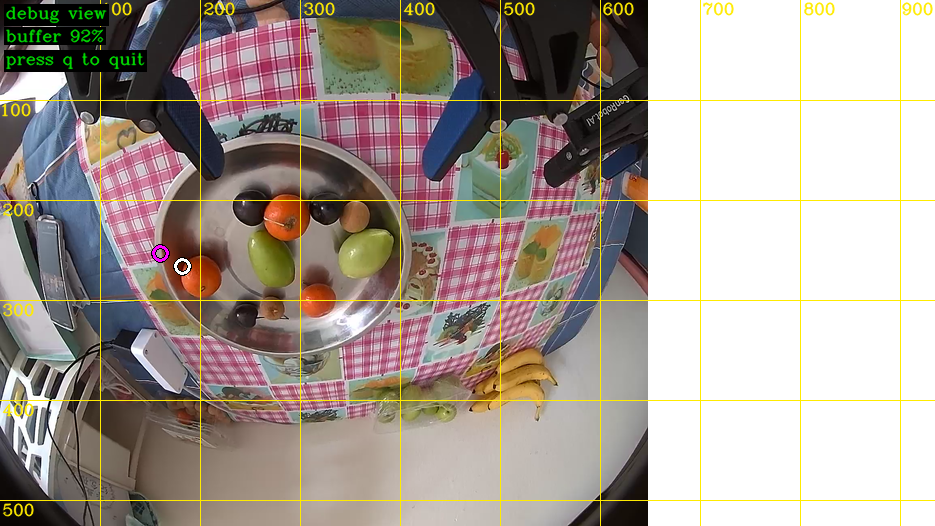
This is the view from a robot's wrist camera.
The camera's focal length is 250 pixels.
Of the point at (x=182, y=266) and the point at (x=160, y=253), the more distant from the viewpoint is the point at (x=182, y=266).
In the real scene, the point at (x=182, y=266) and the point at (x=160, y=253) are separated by 0.033 metres, point to point.
